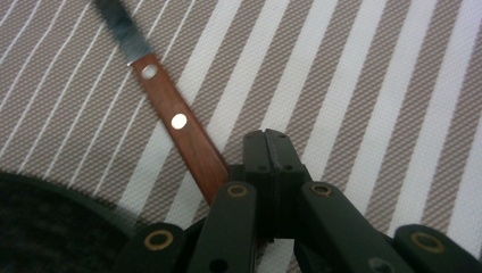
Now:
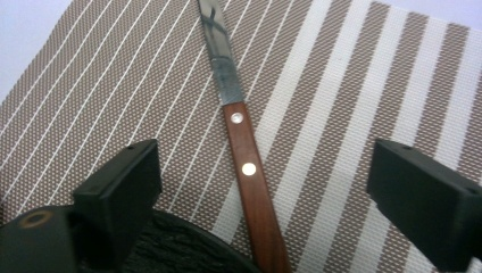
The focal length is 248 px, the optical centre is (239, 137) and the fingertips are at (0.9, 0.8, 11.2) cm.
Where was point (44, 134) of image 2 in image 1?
out of view
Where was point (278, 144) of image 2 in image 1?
[209, 94]
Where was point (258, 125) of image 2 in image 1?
[181, 76]
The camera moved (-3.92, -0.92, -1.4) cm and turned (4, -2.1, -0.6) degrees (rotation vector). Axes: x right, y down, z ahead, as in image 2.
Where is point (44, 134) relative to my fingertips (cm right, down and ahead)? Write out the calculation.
In image 1: out of view, so can't triangulate
Depth ~ 14.4 cm
Right of the camera ~ -11.5 cm
Down from the camera ~ -0.1 cm
From the fingertips = (right, down, depth) - fingertips = (-11.5, -0.1, 14.4) - (0.9, 0.8, 11.2) = (-12.4, -0.9, 3.2) cm
Between the fingers? no
